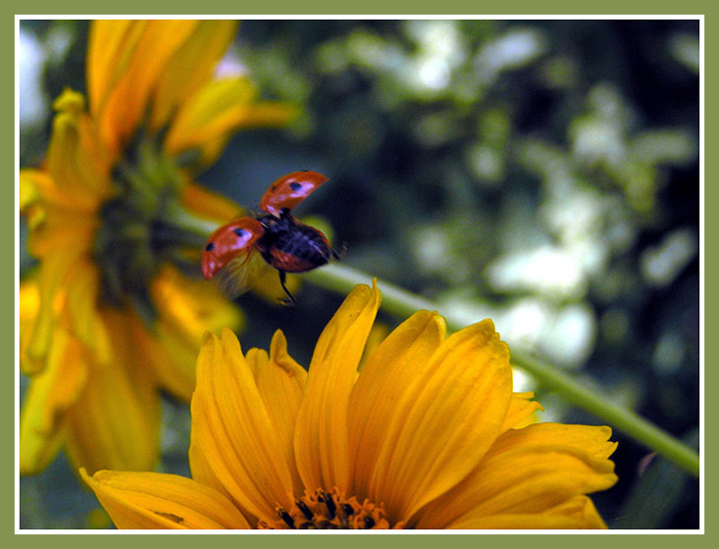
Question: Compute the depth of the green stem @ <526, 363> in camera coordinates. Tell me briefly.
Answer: The range from the camera to the green stem @ <526, 363> is 124 mm.

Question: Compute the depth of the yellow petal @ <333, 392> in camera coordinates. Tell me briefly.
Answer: The range from the camera to the yellow petal @ <333, 392> is 116 mm.

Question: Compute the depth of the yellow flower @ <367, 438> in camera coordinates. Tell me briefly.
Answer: The range from the camera to the yellow flower @ <367, 438> is 116 mm.

